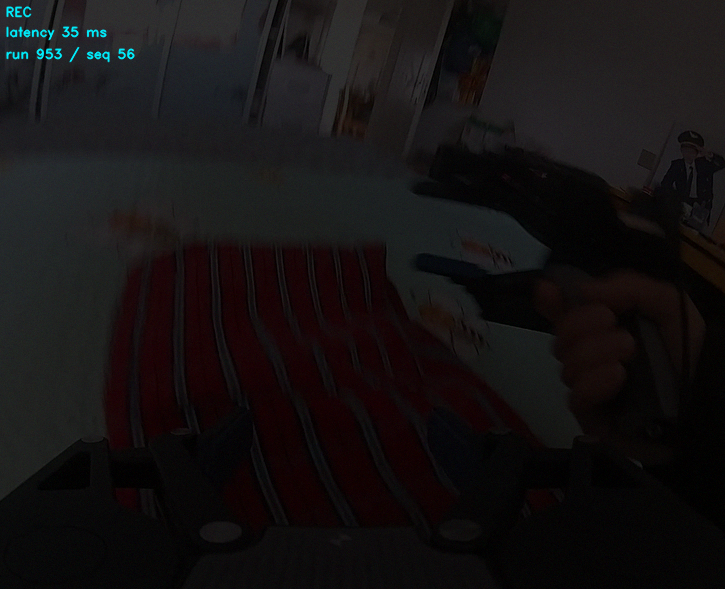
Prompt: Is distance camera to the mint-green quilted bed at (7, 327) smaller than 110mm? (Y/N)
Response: N

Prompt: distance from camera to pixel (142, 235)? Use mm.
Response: It's 415mm away.

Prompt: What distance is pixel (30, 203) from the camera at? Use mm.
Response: 418mm, roughly.

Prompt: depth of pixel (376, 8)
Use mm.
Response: 2435mm.

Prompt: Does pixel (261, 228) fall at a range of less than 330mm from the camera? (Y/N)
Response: N

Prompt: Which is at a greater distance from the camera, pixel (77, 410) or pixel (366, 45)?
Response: Pixel (366, 45) is deeper.

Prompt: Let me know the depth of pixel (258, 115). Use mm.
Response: I'd say 2096mm.

